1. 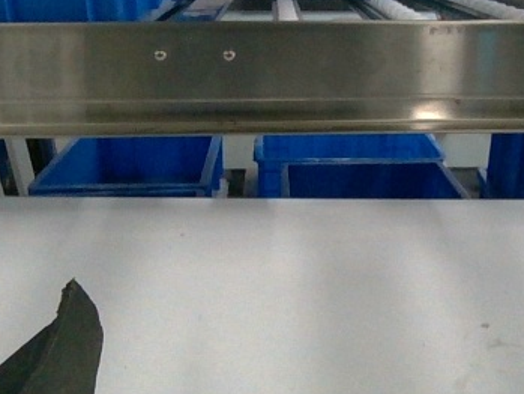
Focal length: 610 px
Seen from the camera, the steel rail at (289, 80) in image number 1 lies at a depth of 52 centimetres.
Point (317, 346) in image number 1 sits 44 centimetres from the camera.
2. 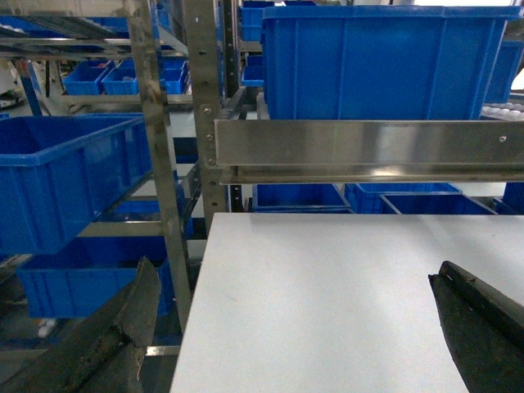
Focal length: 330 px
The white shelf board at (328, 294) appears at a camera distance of 44 centimetres.
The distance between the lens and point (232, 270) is 48 centimetres.
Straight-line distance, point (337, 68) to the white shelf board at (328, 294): 32 centimetres.
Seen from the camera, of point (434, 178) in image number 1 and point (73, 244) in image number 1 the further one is point (434, 178) in image number 1.
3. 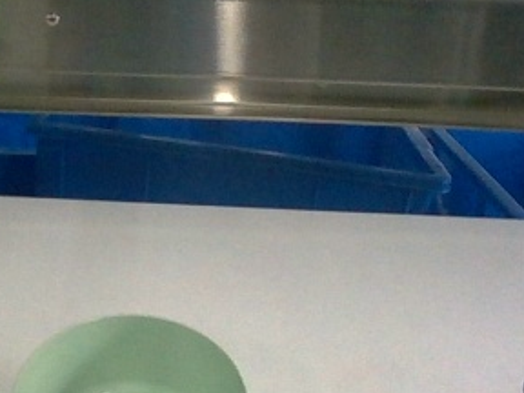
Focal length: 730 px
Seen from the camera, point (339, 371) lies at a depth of 46 centimetres.
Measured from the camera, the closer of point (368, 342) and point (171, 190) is point (368, 342).
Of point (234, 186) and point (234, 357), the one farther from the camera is point (234, 186).
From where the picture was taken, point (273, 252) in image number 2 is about 51 centimetres away.
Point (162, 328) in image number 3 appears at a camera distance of 41 centimetres.
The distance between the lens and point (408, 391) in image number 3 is 46 centimetres.
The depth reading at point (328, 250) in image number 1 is 54 centimetres.
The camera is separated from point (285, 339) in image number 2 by 38 centimetres.
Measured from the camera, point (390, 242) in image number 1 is 54 centimetres away.
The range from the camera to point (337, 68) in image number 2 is 48 centimetres.
